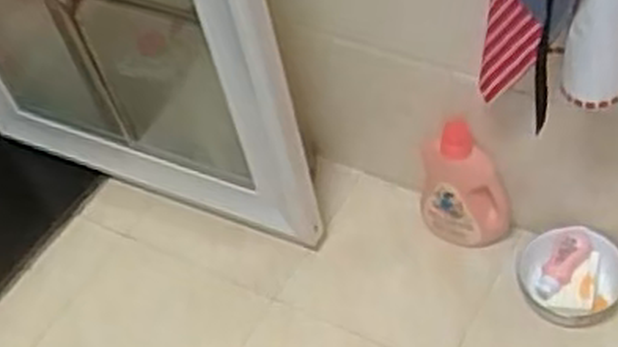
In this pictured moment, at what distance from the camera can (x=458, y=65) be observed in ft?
4.469

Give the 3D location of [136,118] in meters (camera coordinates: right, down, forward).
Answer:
(-0.296, -0.093, 1.619)

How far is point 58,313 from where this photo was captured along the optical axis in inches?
62.13

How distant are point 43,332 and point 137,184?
0.316 meters

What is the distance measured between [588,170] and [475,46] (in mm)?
251

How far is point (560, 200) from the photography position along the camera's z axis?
141.4cm

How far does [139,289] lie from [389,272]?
0.427 m

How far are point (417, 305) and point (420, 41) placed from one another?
421 mm

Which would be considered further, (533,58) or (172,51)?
(172,51)

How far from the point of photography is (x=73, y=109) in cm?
181.3

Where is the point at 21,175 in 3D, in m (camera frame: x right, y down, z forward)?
(-0.586, 0.007, 1.935)

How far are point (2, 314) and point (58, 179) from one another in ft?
1.254

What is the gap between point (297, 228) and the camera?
4.967 ft

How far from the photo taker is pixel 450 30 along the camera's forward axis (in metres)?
1.317

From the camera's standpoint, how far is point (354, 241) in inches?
62.15

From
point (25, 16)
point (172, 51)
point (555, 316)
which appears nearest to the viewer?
point (555, 316)

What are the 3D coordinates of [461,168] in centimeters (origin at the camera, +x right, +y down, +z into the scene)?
(23.6, -0.7, 139.2)

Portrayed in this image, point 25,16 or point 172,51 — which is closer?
point 172,51

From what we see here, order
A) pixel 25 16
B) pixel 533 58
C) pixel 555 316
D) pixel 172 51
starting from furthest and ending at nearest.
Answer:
pixel 25 16 → pixel 172 51 → pixel 555 316 → pixel 533 58

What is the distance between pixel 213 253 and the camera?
5.249ft

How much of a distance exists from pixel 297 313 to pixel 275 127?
31.1 cm

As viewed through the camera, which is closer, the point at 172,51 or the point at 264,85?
the point at 264,85

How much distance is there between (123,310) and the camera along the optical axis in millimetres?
1552
